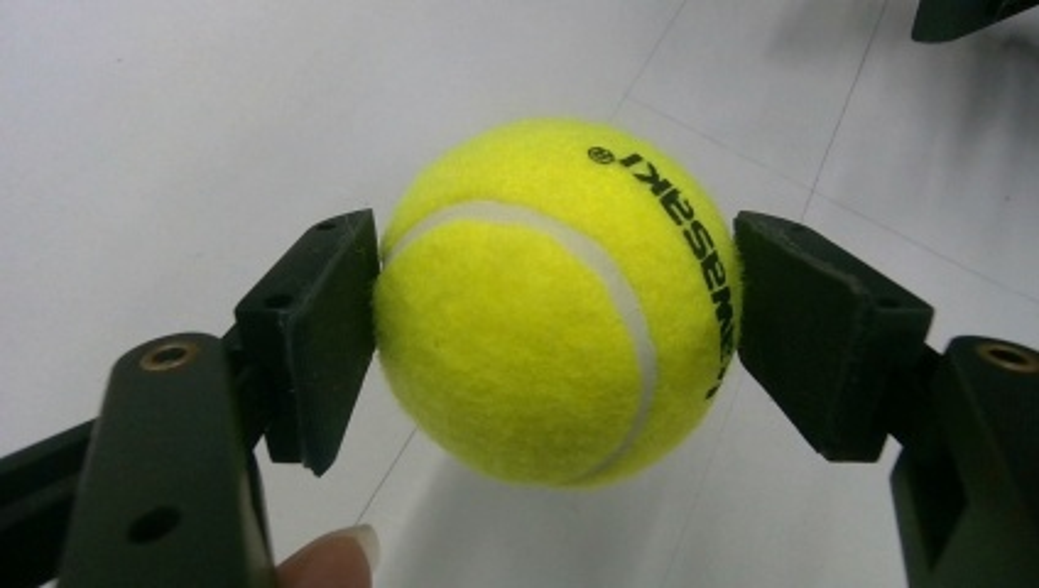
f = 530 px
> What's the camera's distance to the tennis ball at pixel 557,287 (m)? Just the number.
0.083
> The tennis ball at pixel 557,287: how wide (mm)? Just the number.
66
